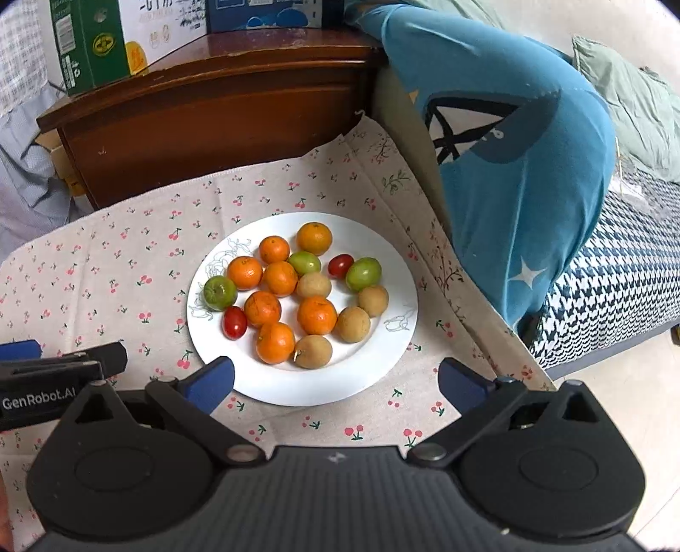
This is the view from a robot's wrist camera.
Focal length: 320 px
Poking the red cherry tomato @ (234,322) so it moves toward the image's vertical centre line: left or right side?
(A) right
(B) left
(B) left
If the red cherry tomato @ (234,322) and the tan round fruit @ (352,325) traded places, would the tan round fruit @ (352,325) then be on the left or right of the red cherry tomato @ (234,322) in the photo?
(A) left
(B) right
(A) left
Suppose the blue garment @ (525,194) gets flicked horizontally so it crosses the whole picture before leaving. Does it go left or right?
(A) right
(B) left
(B) left
If I'm setting the tan round fruit @ (352,325) down, will it need less room than the white plate @ (355,367)?
(A) no
(B) yes
(B) yes
